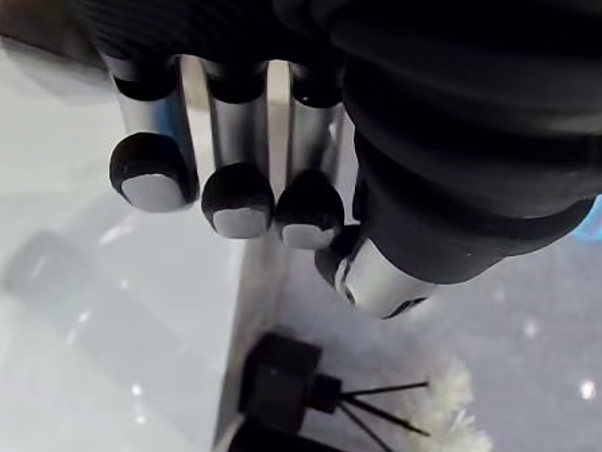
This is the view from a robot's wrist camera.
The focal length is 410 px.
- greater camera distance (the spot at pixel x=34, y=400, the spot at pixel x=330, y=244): The spot at pixel x=34, y=400.
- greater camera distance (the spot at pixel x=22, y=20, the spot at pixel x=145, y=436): The spot at pixel x=145, y=436.
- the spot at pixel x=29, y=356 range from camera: 16.3cm.
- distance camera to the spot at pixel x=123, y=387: 16.0cm.
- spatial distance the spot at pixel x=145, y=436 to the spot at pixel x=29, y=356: 6.0cm.
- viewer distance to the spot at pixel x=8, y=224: 15.1cm.
